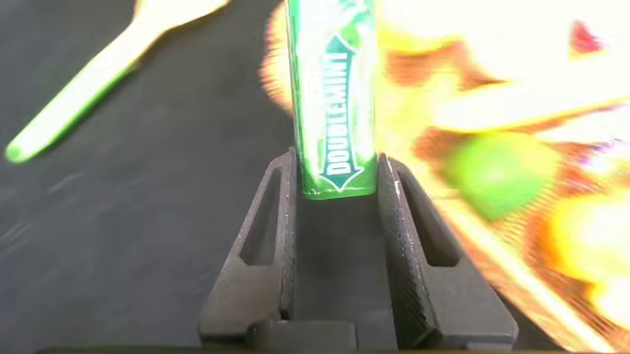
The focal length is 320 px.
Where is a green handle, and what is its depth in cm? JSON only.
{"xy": [105, 69], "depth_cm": 20.2}
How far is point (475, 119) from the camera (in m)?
0.225
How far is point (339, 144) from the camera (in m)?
0.114
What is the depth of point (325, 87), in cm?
10.8
